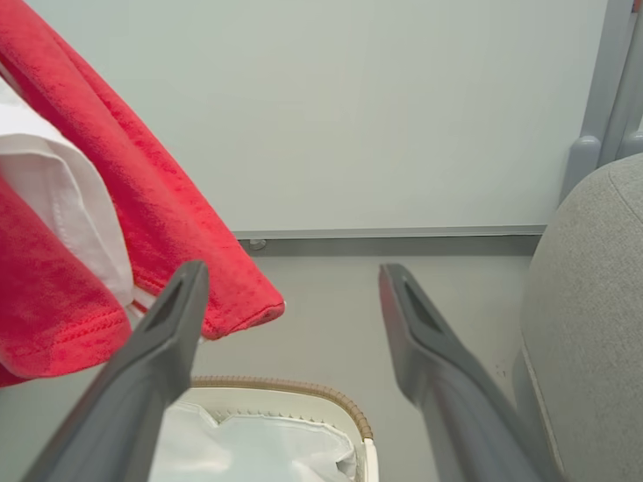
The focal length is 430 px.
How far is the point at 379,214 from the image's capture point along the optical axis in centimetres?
77.8

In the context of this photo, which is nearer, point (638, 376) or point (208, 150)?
point (638, 376)

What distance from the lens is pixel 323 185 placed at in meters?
0.757

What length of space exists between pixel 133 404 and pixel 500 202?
745 millimetres

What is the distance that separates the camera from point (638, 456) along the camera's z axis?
0.921 feet

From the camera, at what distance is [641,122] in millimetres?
640

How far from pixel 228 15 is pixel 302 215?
0.352 metres

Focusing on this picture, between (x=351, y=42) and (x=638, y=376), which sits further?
(x=351, y=42)

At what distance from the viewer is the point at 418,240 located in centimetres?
88.3

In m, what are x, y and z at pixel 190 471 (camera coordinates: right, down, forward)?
(-0.150, 0.267, 0.486)

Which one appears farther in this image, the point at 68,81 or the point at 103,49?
the point at 103,49

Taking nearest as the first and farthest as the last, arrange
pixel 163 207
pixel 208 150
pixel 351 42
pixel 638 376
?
pixel 163 207 < pixel 638 376 < pixel 351 42 < pixel 208 150

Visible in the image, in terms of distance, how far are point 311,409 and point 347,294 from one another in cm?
33.2

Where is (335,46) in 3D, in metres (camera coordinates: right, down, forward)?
(0.020, -0.279, 0.621)

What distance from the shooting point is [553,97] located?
63.1 centimetres

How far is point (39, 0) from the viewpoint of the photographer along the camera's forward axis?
2.015ft

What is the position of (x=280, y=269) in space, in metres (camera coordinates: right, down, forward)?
(-0.082, 0.057, 0.856)

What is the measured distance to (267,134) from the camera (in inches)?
28.06

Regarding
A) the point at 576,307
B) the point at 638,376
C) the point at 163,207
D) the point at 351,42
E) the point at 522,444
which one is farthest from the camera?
the point at 351,42

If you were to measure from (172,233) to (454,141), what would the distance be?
0.599 meters

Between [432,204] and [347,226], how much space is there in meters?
0.151

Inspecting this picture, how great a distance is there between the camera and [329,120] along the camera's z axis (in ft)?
2.255

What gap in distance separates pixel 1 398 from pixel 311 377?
0.523 metres
